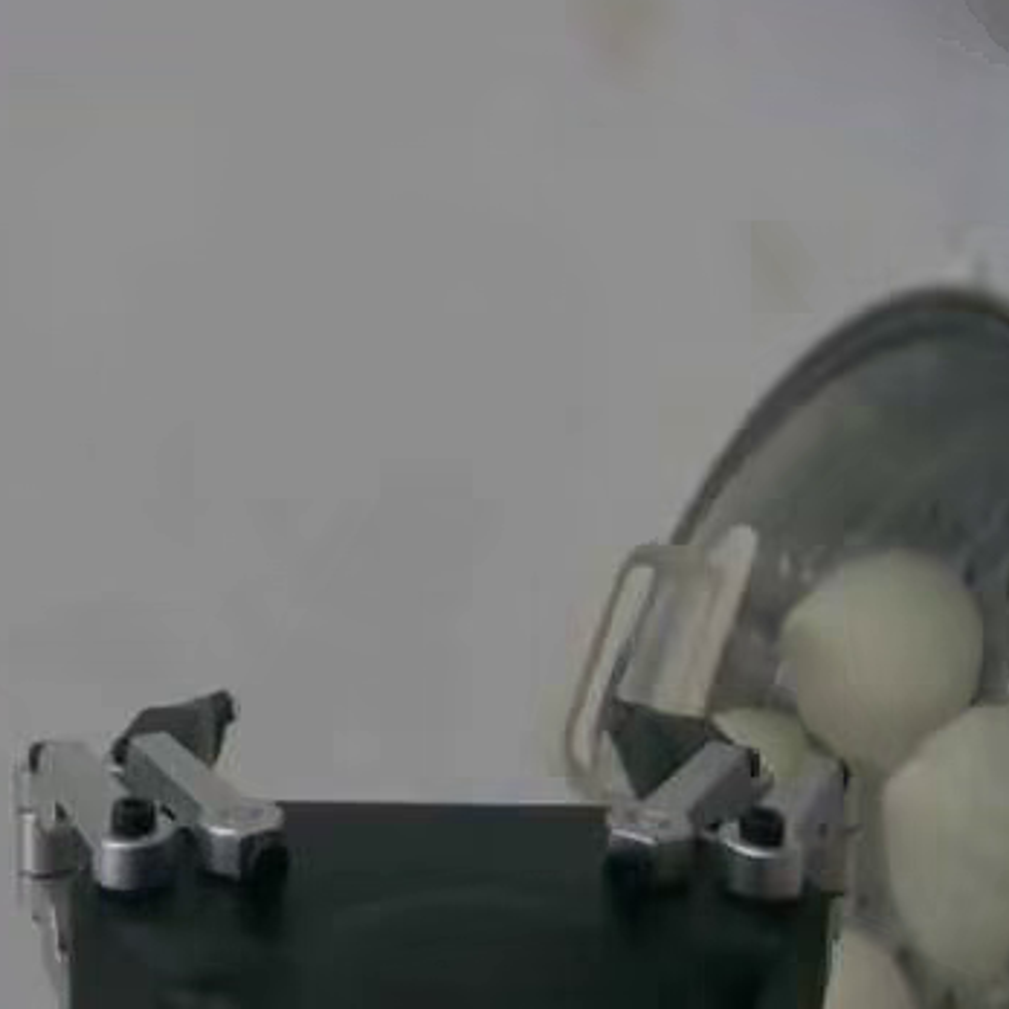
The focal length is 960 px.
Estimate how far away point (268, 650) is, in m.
0.607
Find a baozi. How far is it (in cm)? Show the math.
Location: (882, 648)
Endpoints: (804, 720), (960, 587)
Size in the image = √((960 − 804)² + (720 − 587)²) = 205 px
True size ≈ 8.0 cm
Distance = focal length × true size ÷ size in the image = 960 × 8.0 ÷ 205 = 37.5 cm
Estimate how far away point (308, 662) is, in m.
0.607
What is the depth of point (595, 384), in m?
0.662
